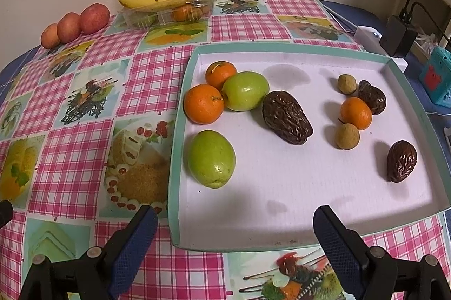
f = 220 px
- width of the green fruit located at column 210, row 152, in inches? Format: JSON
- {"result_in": 1.5}
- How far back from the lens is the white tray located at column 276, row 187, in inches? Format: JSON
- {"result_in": 7.0}
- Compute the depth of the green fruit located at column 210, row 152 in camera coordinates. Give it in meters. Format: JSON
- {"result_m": 0.161}
